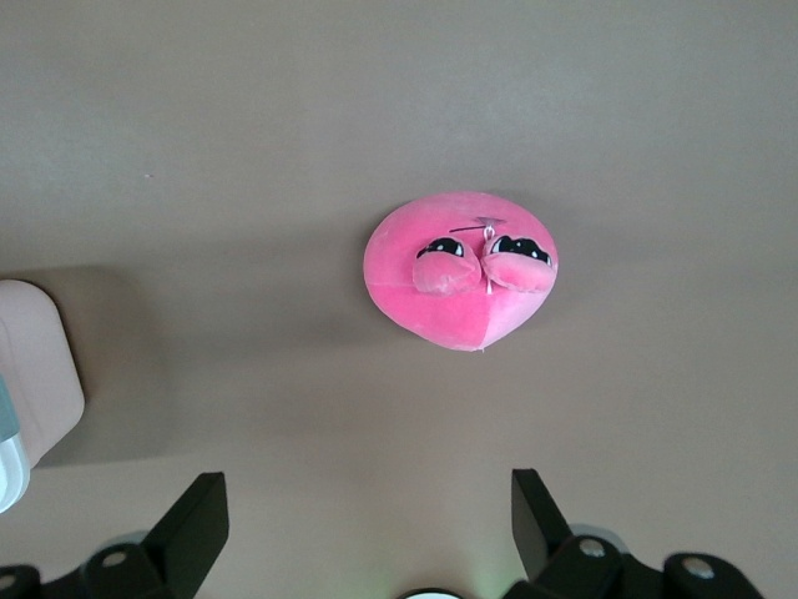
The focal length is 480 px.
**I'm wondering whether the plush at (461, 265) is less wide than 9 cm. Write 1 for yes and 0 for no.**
0

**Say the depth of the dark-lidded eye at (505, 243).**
37.7 cm

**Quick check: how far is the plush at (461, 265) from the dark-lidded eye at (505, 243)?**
4.6 cm

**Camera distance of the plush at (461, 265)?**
35.5 cm

